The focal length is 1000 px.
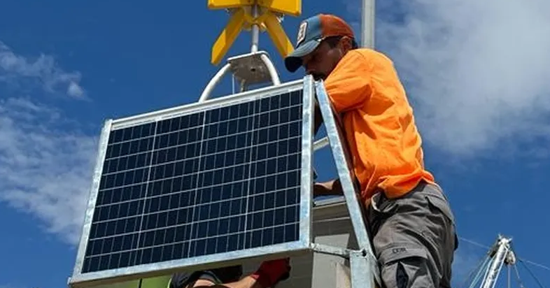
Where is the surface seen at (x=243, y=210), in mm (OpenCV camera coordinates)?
(-128, 275, 4096)

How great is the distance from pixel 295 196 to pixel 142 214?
0.74 m

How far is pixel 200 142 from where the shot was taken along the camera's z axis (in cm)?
450

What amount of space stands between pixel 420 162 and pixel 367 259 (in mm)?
883

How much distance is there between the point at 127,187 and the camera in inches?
176

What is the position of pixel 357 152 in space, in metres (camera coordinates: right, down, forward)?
(0.38, 0.04, 4.57)

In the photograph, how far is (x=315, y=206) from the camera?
5373 millimetres

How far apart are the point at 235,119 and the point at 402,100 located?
84 centimetres

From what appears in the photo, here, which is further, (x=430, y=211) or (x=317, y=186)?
(x=317, y=186)

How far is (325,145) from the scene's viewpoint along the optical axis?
445 centimetres

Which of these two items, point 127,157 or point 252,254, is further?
point 127,157

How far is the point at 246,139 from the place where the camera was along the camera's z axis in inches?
173

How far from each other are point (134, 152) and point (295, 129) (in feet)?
2.65

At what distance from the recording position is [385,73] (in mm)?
4796

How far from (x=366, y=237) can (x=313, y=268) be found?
1.40 meters

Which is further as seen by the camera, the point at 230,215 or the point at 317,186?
the point at 317,186

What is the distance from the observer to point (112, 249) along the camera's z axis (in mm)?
4208

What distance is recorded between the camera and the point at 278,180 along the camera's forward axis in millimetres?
4139

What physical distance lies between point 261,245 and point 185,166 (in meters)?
0.71

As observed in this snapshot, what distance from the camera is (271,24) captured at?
34.0 ft

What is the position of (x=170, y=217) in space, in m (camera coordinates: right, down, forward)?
(-0.45, 0.31, 4.24)
